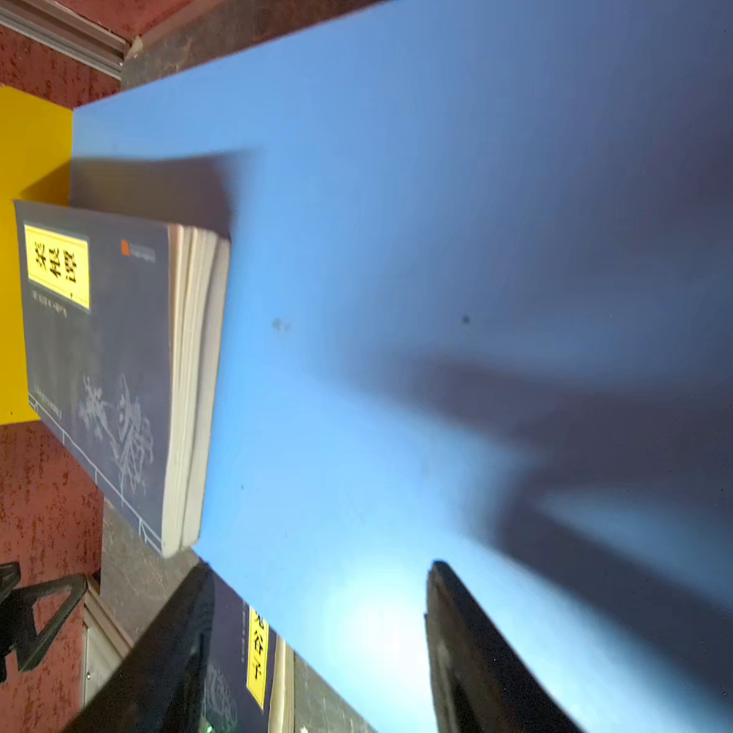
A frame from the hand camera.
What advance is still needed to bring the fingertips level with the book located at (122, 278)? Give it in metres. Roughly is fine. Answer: 0.11 m.
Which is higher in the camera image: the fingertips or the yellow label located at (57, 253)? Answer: In the camera image, the yellow label located at (57, 253) appears higher than the fingertips.
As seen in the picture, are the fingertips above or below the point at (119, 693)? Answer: The fingertips appear above the point at (119, 693) in the picture.
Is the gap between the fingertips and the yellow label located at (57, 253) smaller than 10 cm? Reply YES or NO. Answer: NO
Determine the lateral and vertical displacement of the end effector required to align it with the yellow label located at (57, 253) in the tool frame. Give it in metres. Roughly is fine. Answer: Move the gripper 0.14 m left and 0.03 m up.
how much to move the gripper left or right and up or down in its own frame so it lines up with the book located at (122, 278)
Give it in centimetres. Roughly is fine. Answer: To center the book located at (122, 278) on the tool axis, the gripper moves 8 cm left and 4 cm up.
